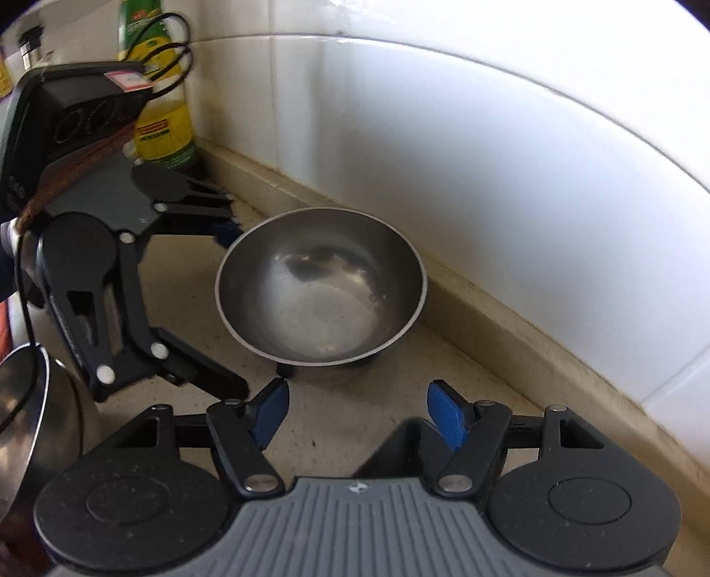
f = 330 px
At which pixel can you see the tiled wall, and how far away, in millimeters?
488,156, 148 mm

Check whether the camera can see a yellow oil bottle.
yes

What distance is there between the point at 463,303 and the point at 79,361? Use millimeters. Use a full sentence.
Going straight from the point at 463,303 to the point at 79,361 covers 202 mm.

